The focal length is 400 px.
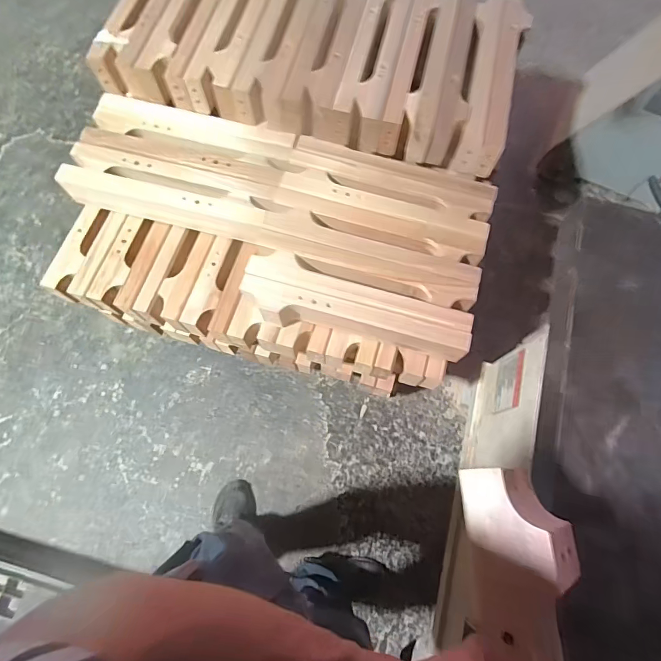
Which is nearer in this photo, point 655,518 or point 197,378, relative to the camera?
point 655,518

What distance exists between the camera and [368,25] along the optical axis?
1034 mm

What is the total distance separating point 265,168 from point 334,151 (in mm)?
183

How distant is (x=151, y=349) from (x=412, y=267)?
0.955 meters

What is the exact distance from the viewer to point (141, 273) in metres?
1.017

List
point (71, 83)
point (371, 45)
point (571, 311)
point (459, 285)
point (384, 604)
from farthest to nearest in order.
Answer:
point (71, 83)
point (384, 604)
point (371, 45)
point (459, 285)
point (571, 311)

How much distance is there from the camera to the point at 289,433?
1.300 metres

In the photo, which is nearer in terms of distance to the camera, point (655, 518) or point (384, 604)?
point (655, 518)

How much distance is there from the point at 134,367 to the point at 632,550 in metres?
1.378

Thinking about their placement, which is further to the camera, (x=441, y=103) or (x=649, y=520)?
(x=441, y=103)

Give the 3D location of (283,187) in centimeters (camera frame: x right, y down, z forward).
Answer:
(-11.2, -34.3, 97.5)

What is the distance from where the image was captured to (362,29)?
1030 millimetres

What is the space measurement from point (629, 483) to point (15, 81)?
7.555ft

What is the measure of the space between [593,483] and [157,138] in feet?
3.799

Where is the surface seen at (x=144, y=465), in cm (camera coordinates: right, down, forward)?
(-58.9, 42.9, 128.0)

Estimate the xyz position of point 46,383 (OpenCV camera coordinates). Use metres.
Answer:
(-0.949, 0.178, 1.362)

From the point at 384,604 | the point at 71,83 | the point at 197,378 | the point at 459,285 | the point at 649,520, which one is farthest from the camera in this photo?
the point at 71,83

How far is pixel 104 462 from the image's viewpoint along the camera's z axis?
1286mm

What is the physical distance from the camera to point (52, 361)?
138.0cm

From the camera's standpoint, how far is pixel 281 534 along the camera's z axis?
120.2 centimetres

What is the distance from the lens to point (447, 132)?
0.945 metres

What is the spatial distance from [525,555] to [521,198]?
5.440 ft

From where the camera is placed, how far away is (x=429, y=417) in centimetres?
132.2
